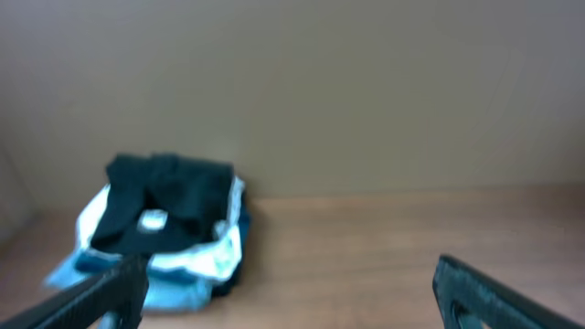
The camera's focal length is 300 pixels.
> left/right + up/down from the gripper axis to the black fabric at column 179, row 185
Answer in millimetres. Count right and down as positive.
(-173, 154)
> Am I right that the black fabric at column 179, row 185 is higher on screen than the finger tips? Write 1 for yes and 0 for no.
1
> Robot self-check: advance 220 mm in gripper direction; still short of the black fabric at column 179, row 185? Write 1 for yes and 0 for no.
1
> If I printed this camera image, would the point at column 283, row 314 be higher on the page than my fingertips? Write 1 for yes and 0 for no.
0
